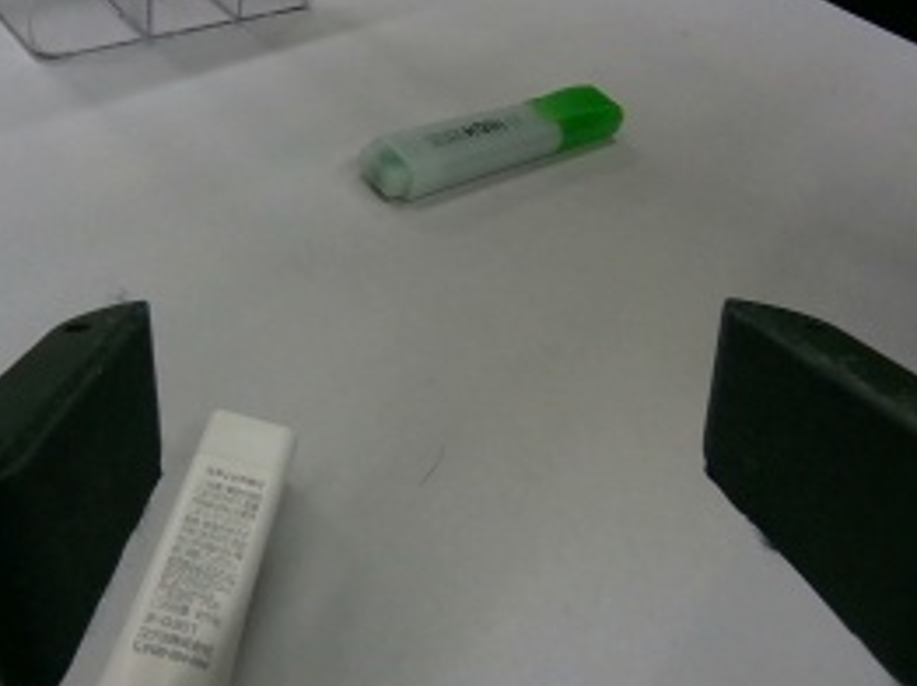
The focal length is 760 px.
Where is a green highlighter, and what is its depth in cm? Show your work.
Pixel: (491, 138)
Opposite edges: (483, 113), (499, 174)
Size in pixels = sqrt((499 - 483)**2 + (174 - 113)**2) = 63 px
Physical size ~ 2.4 cm
Depth = focal length * physical size / size in pixels = 760 * 2.4 / 63 = 29.0 cm
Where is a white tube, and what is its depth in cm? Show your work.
Pixel: (197, 558)
Opposite edges: (155, 554), (248, 593)
Size in pixels = sqrt((248 - 155)**2 + (593 - 554)**2) = 101 px
Physical size ~ 1.9 cm
Depth = focal length * physical size / size in pixels = 760 * 1.9 / 101 = 14.3 cm
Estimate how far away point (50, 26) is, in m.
0.26
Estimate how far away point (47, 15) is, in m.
0.26
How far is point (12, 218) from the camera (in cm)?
21.6
